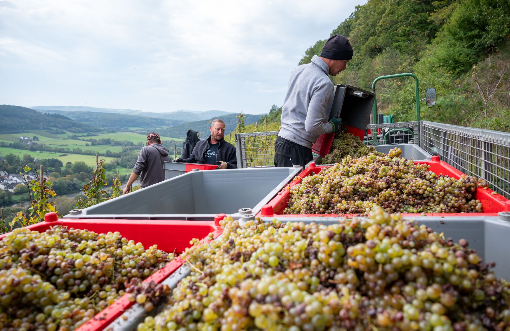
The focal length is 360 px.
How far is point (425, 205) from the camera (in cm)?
154.8
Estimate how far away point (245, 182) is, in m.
2.34
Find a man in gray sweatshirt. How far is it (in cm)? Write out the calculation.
Position in the image: (310, 104)
Opposite edges: (284, 166), (338, 34)
Span in the image = √((338 - 284)² + (166 - 34)²) = 143 px
Real span ≈ 98.7 cm
Depth = focal length × real span / span in the image = 360 × 98.7 / 143 = 248.5 cm
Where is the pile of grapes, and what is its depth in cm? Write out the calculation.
Position in the image: (382, 188)
Opposite edges: (290, 188), (486, 185)
Span in the image = √((486 - 290)² + (188 - 185)²) = 196 px
Real span ≈ 88.5 cm
Depth = focal length × real span / span in the image = 360 × 88.5 / 196 = 162.6 cm
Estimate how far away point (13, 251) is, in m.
1.10
